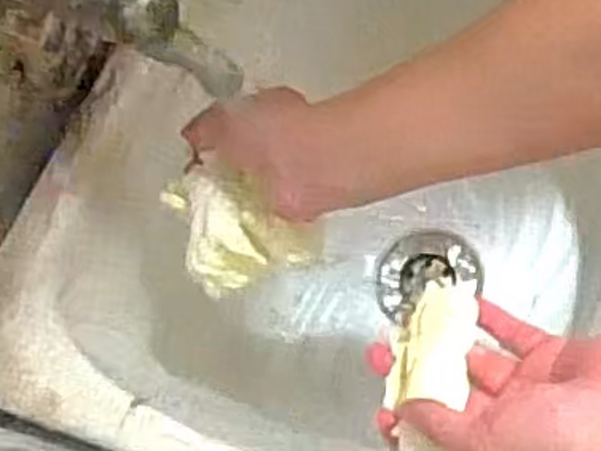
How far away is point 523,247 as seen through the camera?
0.86 metres

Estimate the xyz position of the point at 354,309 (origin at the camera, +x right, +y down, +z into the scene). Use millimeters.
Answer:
(49, 75, 859)

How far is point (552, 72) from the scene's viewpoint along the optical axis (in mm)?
373

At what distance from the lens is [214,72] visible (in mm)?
479

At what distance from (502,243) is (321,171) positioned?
0.43 metres

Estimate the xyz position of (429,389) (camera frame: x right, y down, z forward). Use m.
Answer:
(0.060, 0.076, 0.447)

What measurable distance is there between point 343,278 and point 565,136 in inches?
19.09

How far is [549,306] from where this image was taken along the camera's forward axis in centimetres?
83.8

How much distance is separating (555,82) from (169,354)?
1.848 ft

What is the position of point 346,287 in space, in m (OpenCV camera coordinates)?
(0.042, 0.055, 0.863)

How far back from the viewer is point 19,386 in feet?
1.95

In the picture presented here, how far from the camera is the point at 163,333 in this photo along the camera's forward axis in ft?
2.85

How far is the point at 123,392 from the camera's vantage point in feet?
2.00

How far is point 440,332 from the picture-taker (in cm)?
45.7

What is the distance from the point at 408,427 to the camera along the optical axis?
42.9 centimetres
